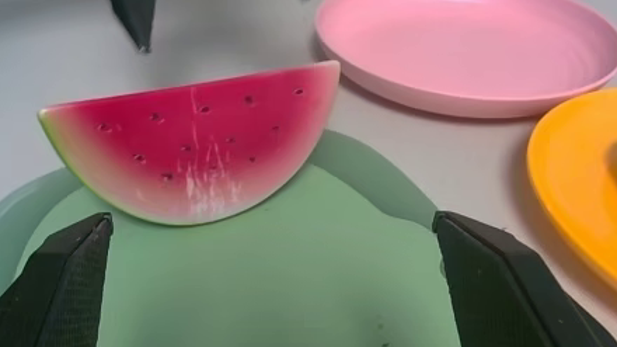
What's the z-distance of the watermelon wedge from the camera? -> Depth: 0.258 meters.
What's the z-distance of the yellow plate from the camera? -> Depth: 0.267 meters.
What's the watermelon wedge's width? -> Best guess: 0.063 meters.
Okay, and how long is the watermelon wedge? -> Estimated 0.119 meters.
